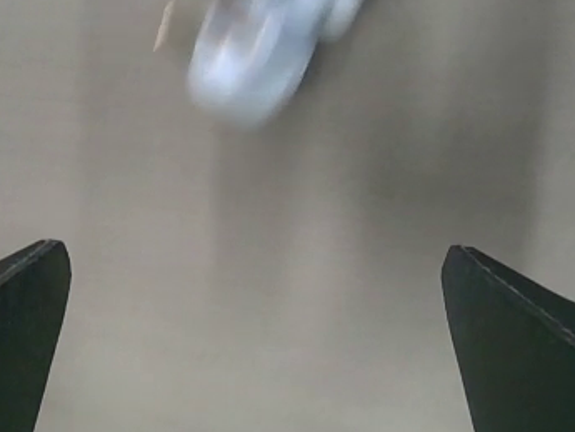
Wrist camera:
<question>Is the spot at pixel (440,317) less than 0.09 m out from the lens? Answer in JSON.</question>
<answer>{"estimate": false}</answer>
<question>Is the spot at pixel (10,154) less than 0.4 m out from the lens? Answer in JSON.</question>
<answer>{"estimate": true}</answer>
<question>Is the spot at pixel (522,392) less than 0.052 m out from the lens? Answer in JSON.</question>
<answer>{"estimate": false}</answer>
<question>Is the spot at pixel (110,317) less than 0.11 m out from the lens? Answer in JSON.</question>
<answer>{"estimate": false}</answer>
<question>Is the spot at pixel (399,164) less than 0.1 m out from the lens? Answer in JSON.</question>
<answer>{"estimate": false}</answer>
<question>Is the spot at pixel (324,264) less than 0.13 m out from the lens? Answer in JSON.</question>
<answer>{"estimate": false}</answer>
